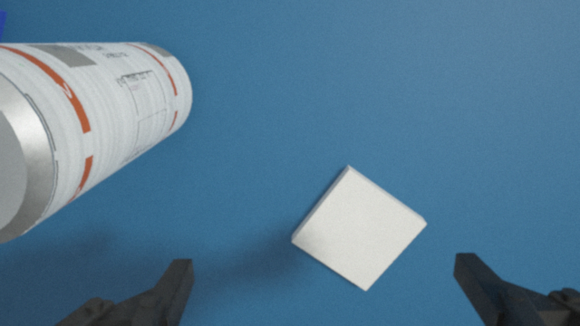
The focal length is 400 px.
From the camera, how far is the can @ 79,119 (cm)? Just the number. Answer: 11.2
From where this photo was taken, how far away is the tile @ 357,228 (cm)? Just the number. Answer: 23.4
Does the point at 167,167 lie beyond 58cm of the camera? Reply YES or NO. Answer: NO.
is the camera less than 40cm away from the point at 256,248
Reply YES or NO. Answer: YES.
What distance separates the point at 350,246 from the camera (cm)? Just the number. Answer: 23.8
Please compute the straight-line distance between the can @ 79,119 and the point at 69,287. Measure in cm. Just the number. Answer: 20.1
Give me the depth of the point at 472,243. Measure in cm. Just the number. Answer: 24.3
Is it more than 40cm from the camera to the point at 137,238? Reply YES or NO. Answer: NO.
